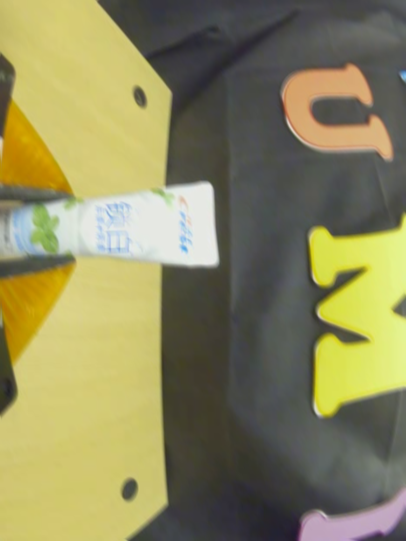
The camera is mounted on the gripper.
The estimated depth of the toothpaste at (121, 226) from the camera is 122 millimetres.
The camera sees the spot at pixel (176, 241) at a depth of 130 millimetres.
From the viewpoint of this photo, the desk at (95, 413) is 370 millimetres away.
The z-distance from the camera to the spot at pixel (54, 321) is 317 millimetres.
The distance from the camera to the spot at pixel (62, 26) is 273 millimetres.
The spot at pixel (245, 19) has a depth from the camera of 590 millimetres.
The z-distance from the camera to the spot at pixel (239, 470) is 452 millimetres.
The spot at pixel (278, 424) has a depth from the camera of 450 millimetres.
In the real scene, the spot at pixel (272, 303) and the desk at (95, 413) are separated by 401 millimetres, point to point.
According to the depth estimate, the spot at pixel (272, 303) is 509 millimetres from the camera.
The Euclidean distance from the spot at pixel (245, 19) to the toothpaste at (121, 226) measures 906 millimetres.
